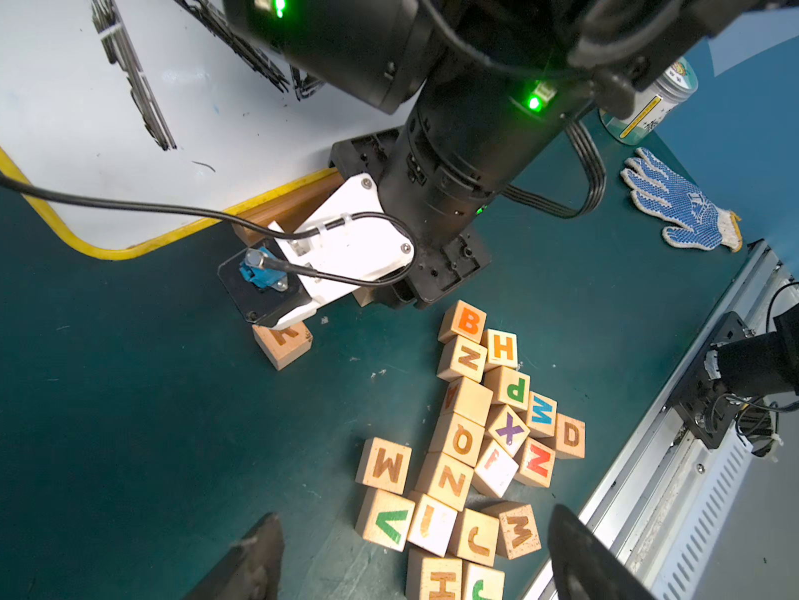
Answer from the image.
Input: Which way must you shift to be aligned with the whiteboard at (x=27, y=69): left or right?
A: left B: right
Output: A
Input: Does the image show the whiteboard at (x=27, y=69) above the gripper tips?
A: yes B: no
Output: A
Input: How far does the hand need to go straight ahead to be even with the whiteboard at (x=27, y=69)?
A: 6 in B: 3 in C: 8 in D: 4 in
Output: D
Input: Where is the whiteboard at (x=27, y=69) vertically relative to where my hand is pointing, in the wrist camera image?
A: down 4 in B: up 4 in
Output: B
